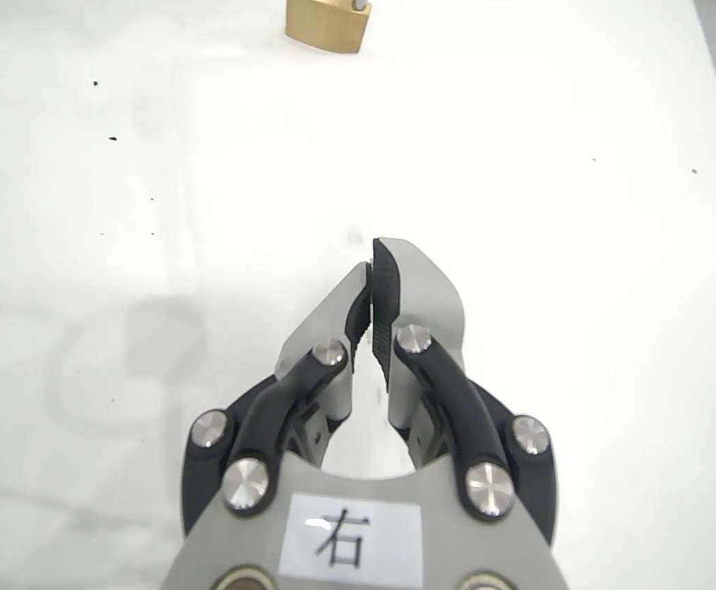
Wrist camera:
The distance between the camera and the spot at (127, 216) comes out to 15.7 centimeters.
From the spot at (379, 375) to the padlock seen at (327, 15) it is 19.6 centimeters.
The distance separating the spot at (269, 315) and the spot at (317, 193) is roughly 7.1 centimeters.
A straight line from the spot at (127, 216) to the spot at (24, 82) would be 9.6 centimeters long.
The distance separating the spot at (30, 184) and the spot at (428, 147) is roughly 21.7 centimeters.
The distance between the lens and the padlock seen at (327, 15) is 15.9 centimeters.
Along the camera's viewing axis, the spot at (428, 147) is 19.4 centimeters out.
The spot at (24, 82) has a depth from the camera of 14.6 centimeters.
